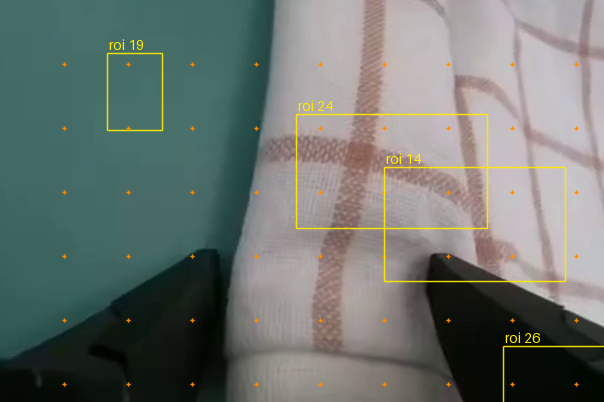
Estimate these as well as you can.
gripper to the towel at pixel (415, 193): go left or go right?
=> Right.
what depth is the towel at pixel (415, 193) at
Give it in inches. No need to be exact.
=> 4 inches.
